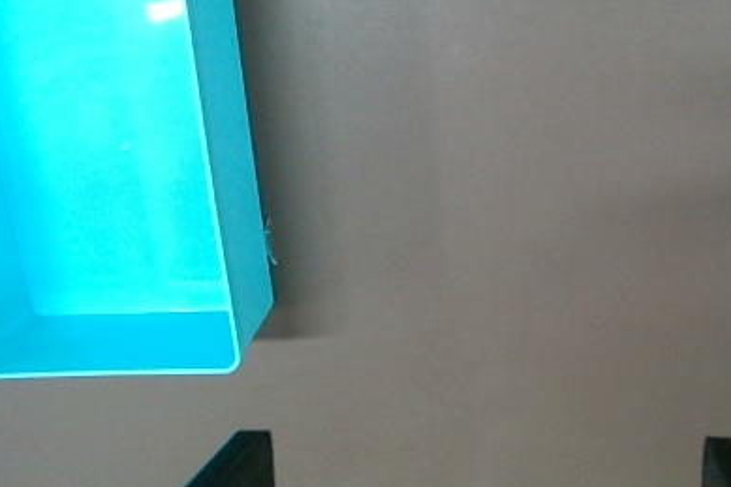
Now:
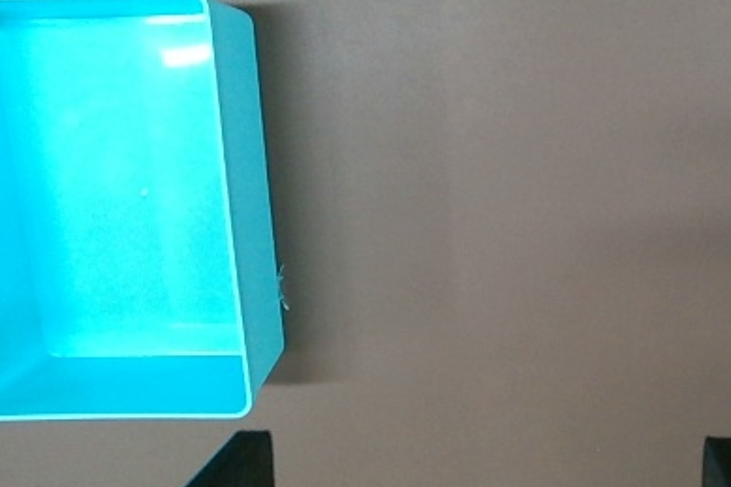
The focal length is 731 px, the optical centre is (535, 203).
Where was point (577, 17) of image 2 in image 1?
out of view
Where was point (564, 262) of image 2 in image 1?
[555, 212]
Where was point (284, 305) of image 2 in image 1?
[272, 260]
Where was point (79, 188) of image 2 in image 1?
[57, 143]
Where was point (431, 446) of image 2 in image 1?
[424, 399]
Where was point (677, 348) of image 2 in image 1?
[671, 298]
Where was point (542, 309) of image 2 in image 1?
[533, 260]
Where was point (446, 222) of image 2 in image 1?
[434, 173]
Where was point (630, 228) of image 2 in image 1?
[622, 176]
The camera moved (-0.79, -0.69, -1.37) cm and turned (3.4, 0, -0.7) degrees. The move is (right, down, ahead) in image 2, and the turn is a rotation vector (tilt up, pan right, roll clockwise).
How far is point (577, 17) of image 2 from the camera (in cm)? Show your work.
In image 1: out of view, so can't triangulate
Depth ≈ 59.5 cm
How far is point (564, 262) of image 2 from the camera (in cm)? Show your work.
In image 1: (555, 212)
Lens distortion: small
Without the rotation = (555, 212) rotated by (-3.4, 0, 0.7) degrees = (555, 256)
Disparity in x = 555 − 564 = -9 px, too small to triangulate
Depth ≈ 63.5 cm
